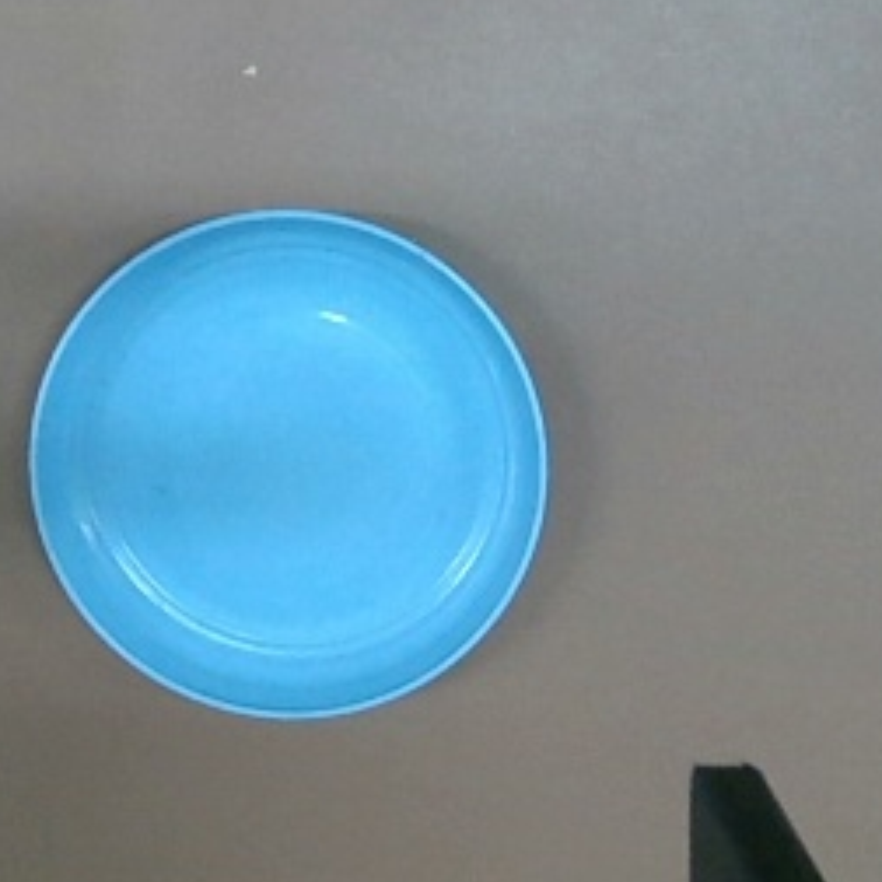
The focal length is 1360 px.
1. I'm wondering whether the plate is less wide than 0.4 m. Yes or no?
Yes
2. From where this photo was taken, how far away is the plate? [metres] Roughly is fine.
0.53
